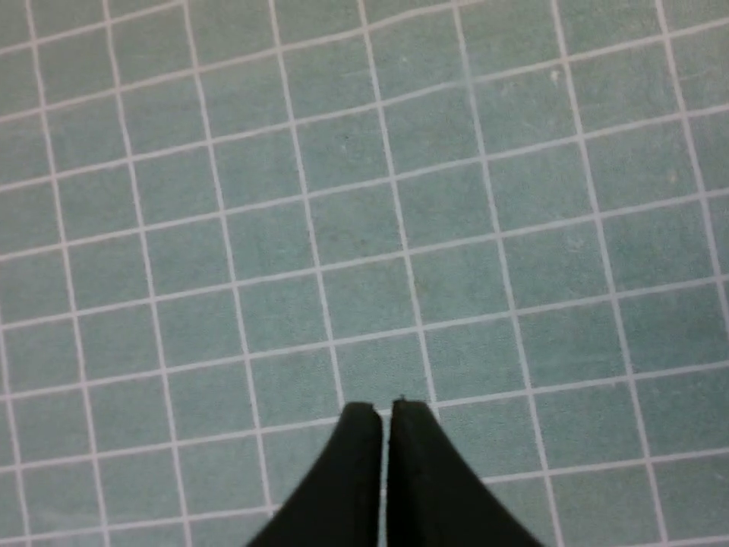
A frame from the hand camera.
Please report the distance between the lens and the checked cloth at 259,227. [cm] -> 36.6 centimeters
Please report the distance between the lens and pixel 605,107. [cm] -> 33.7 centimeters
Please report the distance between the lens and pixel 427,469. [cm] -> 9.0 centimeters
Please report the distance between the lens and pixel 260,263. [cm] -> 36.5 centimeters
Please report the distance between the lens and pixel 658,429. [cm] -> 32.3 centimeters
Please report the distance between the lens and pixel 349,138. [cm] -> 36.0 centimeters
